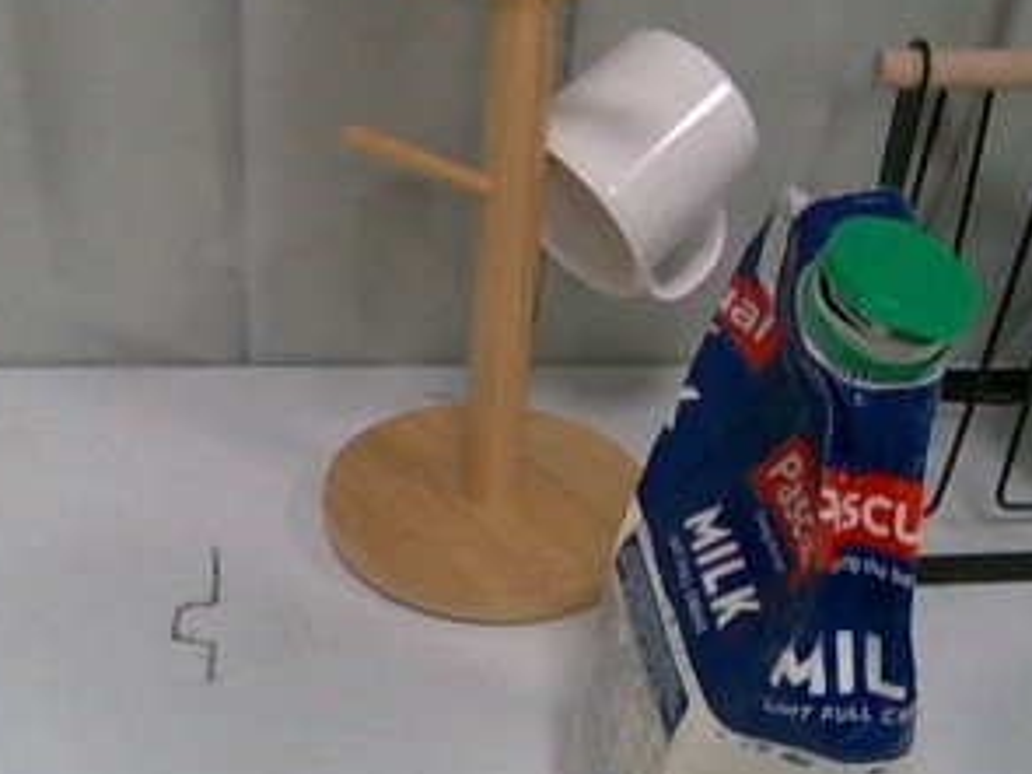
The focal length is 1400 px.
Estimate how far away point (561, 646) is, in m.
0.486
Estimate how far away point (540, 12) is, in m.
0.428
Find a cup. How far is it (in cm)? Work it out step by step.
Position in the image: (655, 138)
Edge pixels: (600, 290), (683, 40)
Span in the image = √((683 − 600)² + (290 − 40)²) = 263 px
Real span ≈ 9.3 cm
Depth = focal length × real span ÷ span in the image = 1400 × 9.3 ÷ 263 = 49.5 cm
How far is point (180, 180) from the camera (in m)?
0.570
